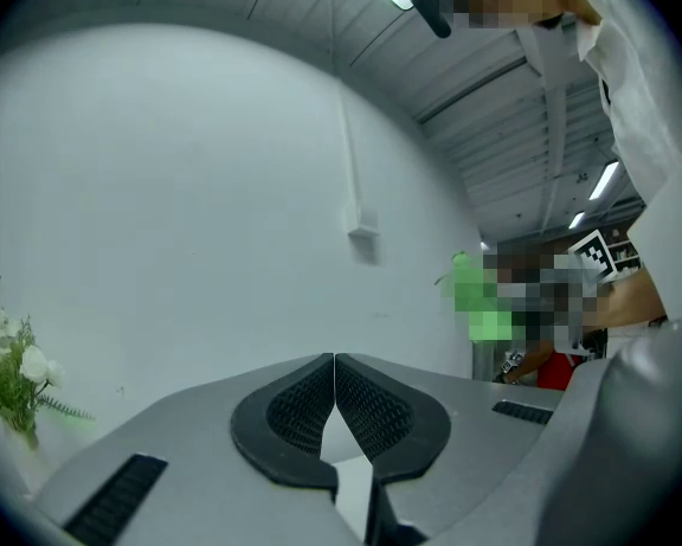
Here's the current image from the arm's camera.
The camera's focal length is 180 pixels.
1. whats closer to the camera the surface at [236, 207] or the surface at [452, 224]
the surface at [236, 207]
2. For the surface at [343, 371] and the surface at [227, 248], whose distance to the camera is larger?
the surface at [227, 248]
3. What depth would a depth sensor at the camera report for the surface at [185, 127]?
23.2 centimetres
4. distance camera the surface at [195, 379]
21.4 centimetres
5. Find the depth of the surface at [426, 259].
71.7 centimetres
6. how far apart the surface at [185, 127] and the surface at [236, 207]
23.4 centimetres
